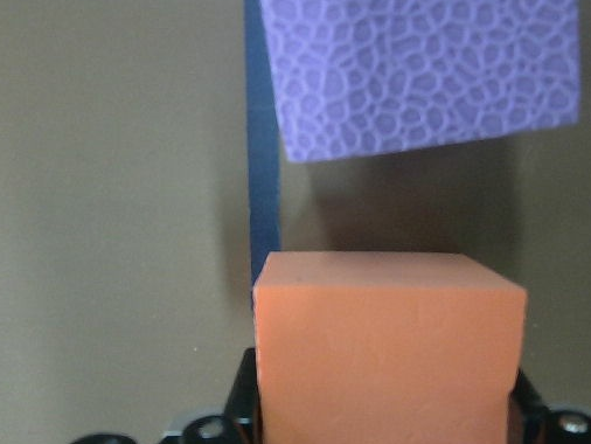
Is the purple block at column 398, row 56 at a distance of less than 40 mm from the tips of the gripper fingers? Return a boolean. false
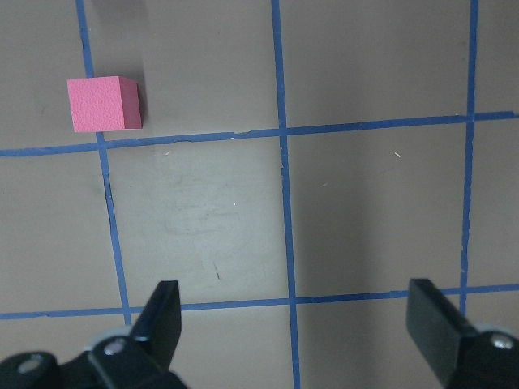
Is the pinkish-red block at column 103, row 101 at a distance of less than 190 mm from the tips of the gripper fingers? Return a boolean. false
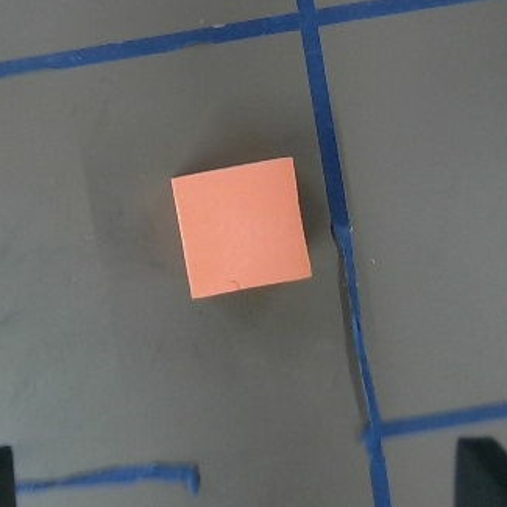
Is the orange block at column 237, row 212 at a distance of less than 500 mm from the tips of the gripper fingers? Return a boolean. true
